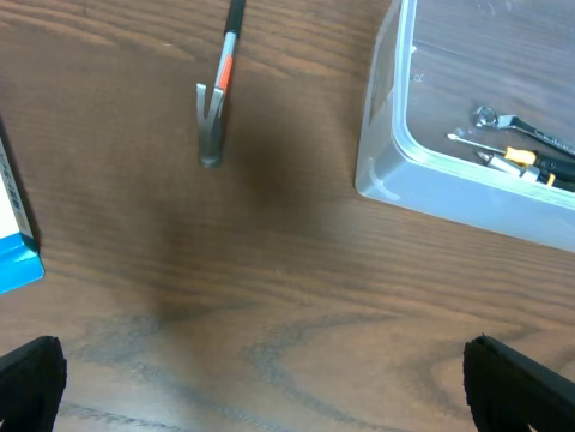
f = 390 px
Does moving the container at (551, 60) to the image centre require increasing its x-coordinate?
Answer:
no
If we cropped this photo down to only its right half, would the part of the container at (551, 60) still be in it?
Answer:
yes
